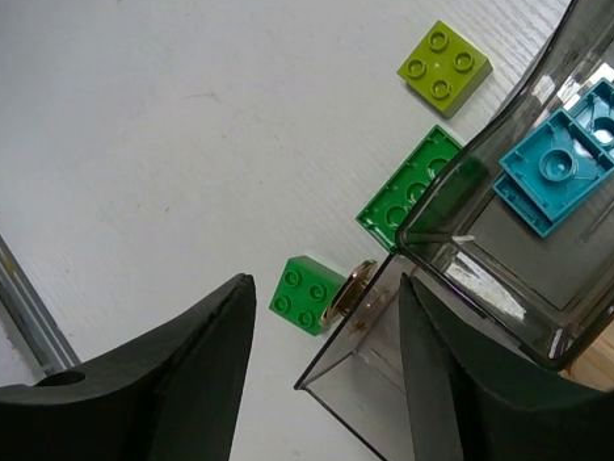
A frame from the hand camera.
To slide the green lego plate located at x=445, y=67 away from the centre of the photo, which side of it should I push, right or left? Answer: left
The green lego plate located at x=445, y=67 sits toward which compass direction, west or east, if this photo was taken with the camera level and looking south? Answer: west
